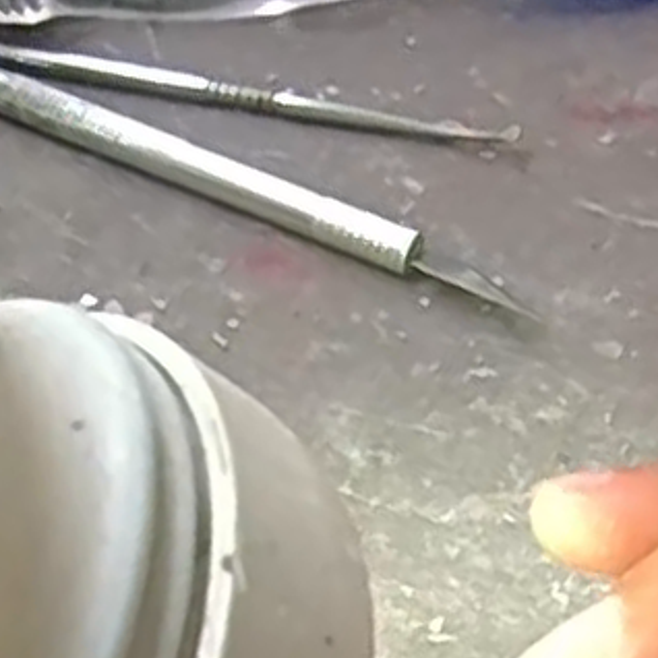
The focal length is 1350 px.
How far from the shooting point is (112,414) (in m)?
0.083

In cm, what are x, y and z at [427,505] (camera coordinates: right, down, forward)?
(1.5, 2.8, 20.9)

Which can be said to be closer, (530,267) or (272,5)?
(530,267)

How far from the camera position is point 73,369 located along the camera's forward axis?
8.5cm

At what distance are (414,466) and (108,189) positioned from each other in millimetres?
83

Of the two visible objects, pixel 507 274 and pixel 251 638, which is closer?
pixel 251 638

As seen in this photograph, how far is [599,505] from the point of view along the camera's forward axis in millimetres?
142

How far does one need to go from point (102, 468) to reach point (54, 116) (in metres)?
0.189

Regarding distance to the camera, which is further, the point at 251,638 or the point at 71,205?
the point at 71,205

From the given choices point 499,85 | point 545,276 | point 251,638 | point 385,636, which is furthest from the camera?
point 499,85

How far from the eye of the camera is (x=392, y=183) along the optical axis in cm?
25.3

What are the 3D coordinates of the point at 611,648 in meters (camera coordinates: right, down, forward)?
(0.027, 0.031, 0.128)

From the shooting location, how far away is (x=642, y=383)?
22.2cm

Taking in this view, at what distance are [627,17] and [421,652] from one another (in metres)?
0.149

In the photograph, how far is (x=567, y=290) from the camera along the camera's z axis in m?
0.235

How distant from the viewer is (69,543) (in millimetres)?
75

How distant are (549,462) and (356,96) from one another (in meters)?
0.091

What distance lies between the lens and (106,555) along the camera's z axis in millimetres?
75

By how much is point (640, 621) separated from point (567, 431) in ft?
0.294

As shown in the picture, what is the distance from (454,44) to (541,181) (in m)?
0.041

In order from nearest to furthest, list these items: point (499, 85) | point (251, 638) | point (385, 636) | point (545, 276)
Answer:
point (251, 638) < point (385, 636) < point (545, 276) < point (499, 85)

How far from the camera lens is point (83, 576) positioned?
0.242ft

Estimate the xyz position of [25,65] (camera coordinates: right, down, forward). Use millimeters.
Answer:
(-59, -51, 273)
